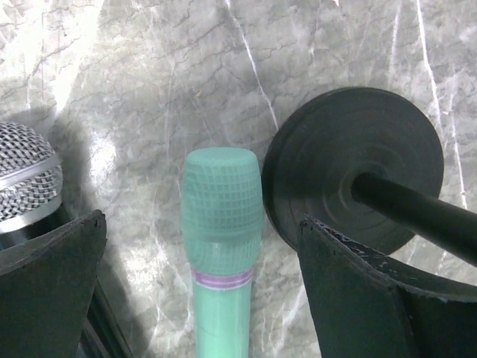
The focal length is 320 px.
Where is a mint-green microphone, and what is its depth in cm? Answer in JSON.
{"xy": [221, 224], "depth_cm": 15.8}
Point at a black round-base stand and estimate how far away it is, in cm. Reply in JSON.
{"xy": [355, 165], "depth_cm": 17.9}
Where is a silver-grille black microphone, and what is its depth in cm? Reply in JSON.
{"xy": [0, 183], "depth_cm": 14.1}
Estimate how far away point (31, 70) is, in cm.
16.9
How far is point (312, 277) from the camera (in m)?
0.12
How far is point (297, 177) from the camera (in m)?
0.18
